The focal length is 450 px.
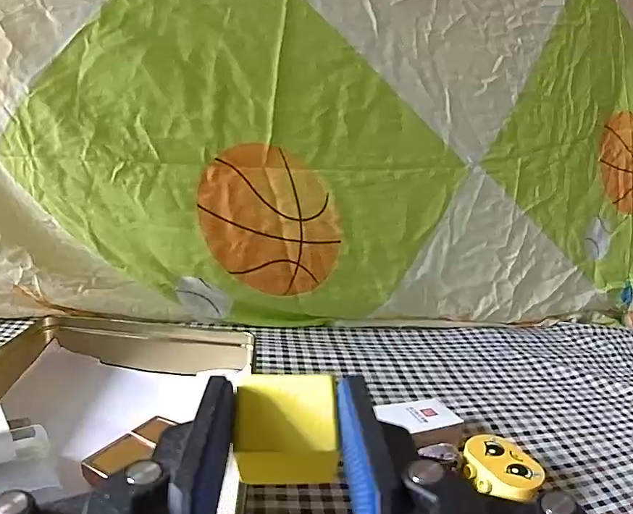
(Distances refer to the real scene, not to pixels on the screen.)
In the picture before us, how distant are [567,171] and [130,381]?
58.5 cm

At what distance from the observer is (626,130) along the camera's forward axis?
0.55 m

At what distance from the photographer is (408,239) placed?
49.7 cm

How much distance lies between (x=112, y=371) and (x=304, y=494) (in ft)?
0.68

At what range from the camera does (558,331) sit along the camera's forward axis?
545 mm

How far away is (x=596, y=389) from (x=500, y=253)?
0.694 feet

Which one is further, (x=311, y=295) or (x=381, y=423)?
(x=311, y=295)

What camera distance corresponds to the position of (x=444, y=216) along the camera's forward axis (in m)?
0.50

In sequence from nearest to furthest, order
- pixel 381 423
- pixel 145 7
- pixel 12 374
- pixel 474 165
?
pixel 381 423 → pixel 12 374 → pixel 145 7 → pixel 474 165

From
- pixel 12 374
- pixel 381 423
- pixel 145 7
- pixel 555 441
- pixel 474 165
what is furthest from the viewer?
pixel 474 165

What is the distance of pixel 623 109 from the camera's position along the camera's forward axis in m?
0.54

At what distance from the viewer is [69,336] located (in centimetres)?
34.8

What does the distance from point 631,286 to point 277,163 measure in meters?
0.58

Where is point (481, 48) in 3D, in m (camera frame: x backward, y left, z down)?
(-0.474, -0.206, -0.256)

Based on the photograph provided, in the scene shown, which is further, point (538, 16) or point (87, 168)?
point (538, 16)

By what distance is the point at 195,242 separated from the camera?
0.44m

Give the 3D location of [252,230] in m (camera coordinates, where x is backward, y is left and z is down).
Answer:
(-0.450, 0.065, -0.027)

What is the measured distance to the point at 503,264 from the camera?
21.09 inches

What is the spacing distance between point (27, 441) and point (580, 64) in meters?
0.74

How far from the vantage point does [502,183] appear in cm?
51.2

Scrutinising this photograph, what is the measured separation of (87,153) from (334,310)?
0.32 meters

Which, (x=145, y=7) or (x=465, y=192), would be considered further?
(x=465, y=192)

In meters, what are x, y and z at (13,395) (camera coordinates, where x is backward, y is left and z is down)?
(-0.268, 0.230, 0.105)
